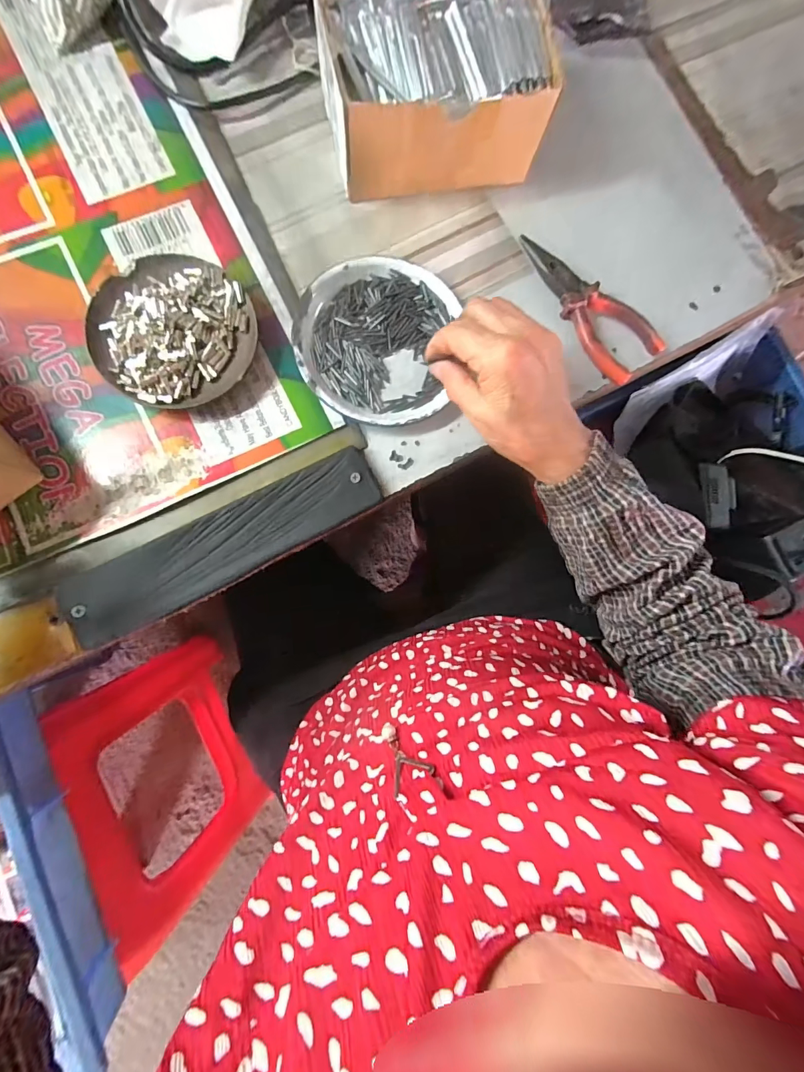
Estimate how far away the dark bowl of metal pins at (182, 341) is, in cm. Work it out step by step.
Edges: (84, 332), (259, 332)
True size across the view ≈ 12.8 cm
Size in pixels = 259 - 84 = 175 px
Focal length ≈ 410 px
Depth = focal length · true size / size in pixels = 410 · 12.8 / 175 = 30.0 cm
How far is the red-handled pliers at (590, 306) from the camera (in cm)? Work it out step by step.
Edges: (520, 238), (632, 375)
True size across the view ≈ 14.8 cm
Size in pixels = √((632 - 520)² + (375 - 238)²) = 177 px
Depth = focal length · true size / size in pixels = 410 · 14.8 / 177 = 34.3 cm
